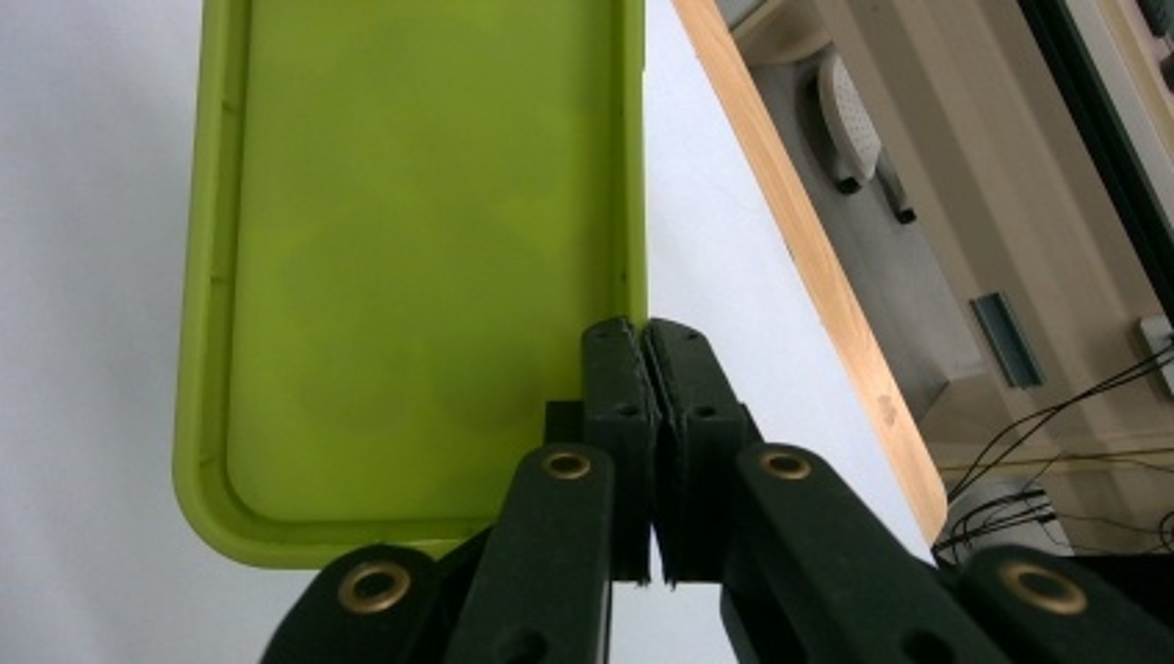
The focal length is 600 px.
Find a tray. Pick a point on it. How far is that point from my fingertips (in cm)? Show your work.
Where the fingertips would meet: pixel (633, 366), depth: about 11.2 cm
Tray: pixel (416, 228), depth: about 9.4 cm
Ahead = object depth - fingertip depth = 9.4 - 11.2 = -1.8 cm
Right of the fingertips: about -3.5 cm
Down from the fingertips: about -2.3 cm
Distance = sqrt(ahead^2 + right^2 + down^2) = sqrt((-1.8)^2 + (-3.5)^2 + (-2.3)^2) = 4.6 cm
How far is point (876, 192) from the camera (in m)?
1.986
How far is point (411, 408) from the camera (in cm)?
9.2
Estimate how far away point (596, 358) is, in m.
0.084
